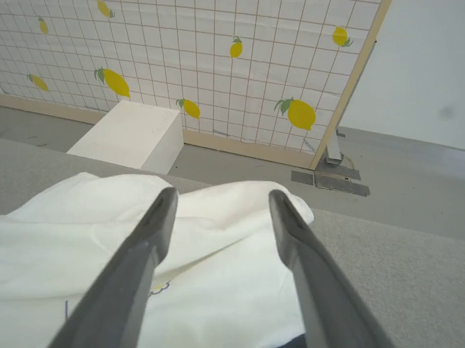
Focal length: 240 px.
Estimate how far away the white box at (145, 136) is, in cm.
76.2
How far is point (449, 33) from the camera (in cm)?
59.6
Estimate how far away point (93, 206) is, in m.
0.246
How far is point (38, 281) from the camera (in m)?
0.196
